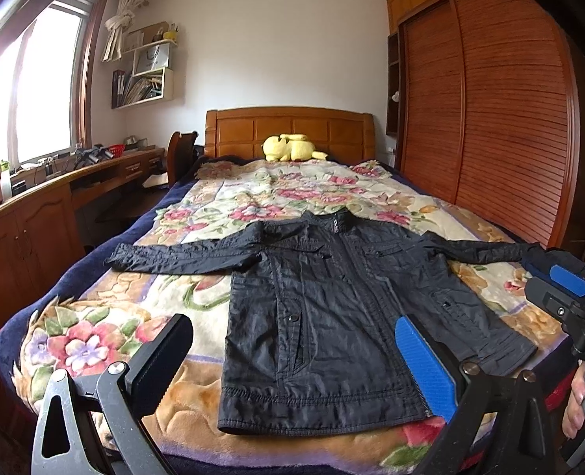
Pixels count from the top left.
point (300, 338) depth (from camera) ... 0.3 m.
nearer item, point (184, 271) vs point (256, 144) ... Point (184, 271).
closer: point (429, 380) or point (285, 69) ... Point (429, 380).
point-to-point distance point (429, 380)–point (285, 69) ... 2.1 m.
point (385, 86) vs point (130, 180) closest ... Point (130, 180).
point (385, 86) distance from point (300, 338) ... 2.1 m.
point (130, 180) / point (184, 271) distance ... 1.3 m.
